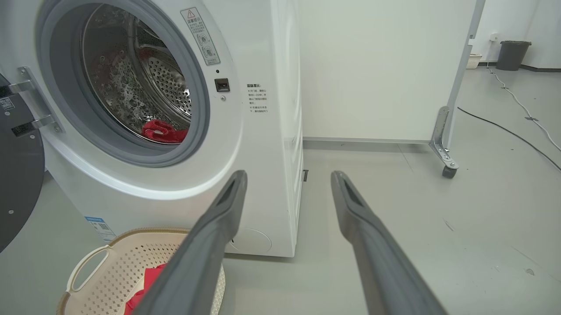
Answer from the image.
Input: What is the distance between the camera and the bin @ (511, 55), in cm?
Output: Approximately 201.3 centimetres
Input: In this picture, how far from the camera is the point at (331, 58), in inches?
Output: Approximately 31.0 inches
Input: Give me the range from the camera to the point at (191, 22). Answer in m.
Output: Approximately 0.291 metres
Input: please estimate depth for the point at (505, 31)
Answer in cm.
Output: Approximately 209.9 centimetres
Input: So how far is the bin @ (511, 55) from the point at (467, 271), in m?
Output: Approximately 2.714 metres
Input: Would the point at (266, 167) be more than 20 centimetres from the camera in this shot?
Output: Yes
